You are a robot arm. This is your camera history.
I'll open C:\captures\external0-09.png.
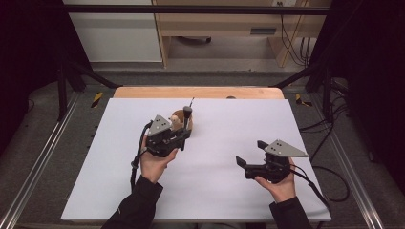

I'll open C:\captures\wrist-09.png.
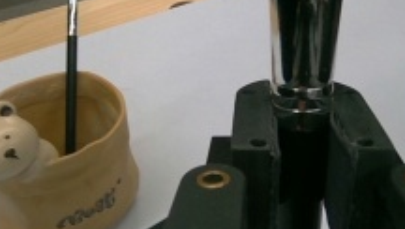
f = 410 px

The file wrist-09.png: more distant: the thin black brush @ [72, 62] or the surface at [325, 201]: the thin black brush @ [72, 62]
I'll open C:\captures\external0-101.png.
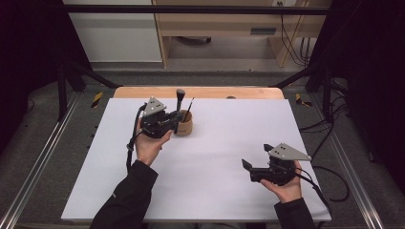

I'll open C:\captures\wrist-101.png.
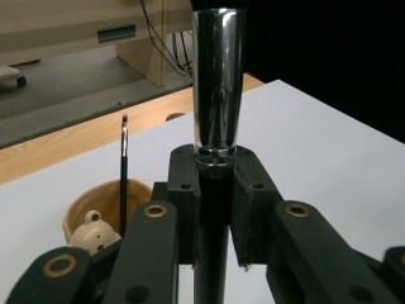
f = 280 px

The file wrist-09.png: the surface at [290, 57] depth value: 8.6 centimetres
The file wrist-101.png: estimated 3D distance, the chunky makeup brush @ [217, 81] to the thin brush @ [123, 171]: 17.3 centimetres
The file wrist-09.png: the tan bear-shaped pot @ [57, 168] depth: 20.6 centimetres
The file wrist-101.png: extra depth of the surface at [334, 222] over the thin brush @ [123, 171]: 9.5 centimetres
